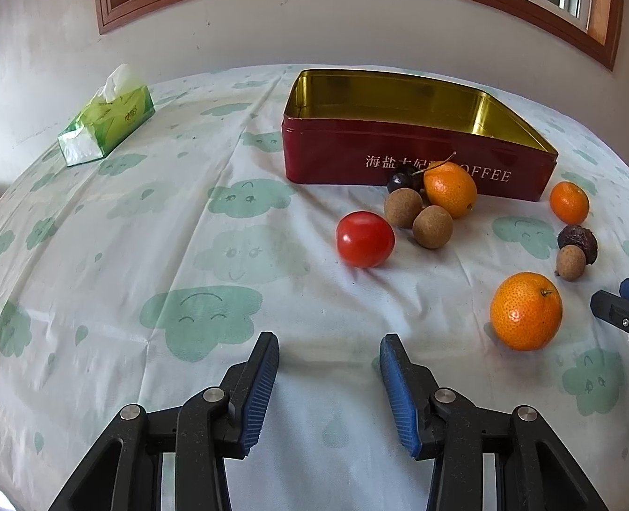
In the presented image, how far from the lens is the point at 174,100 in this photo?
404 millimetres

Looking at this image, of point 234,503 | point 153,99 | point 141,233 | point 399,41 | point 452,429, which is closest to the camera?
point 452,429

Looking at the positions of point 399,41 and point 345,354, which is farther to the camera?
point 399,41

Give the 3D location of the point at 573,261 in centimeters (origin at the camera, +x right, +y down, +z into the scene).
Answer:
(17.2, 0.2, 13.4)

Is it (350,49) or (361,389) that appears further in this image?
(350,49)

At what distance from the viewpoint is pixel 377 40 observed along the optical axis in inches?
21.12

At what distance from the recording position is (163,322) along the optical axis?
135 mm

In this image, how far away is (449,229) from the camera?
6.06 inches

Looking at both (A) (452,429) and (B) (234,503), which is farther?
(B) (234,503)

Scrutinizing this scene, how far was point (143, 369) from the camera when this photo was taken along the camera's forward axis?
11.7 cm

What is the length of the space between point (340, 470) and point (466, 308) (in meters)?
0.103

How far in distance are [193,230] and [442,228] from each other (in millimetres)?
156

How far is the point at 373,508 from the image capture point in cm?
7.7

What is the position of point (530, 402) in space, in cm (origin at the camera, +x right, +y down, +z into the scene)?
(10.6, 7.2, 9.8)

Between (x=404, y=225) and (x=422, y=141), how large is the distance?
0.064 metres

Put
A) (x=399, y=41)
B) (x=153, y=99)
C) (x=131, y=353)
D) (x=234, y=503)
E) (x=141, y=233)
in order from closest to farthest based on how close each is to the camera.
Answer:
(x=234, y=503)
(x=131, y=353)
(x=141, y=233)
(x=153, y=99)
(x=399, y=41)

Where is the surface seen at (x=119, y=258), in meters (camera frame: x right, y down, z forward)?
(-0.135, 0.001, 0.167)

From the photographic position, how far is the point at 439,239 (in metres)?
0.155

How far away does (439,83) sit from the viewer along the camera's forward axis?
0.287 meters

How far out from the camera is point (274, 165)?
0.229 meters

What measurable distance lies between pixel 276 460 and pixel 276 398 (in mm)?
27

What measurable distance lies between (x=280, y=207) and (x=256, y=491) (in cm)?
16.5

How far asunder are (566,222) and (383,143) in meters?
0.182
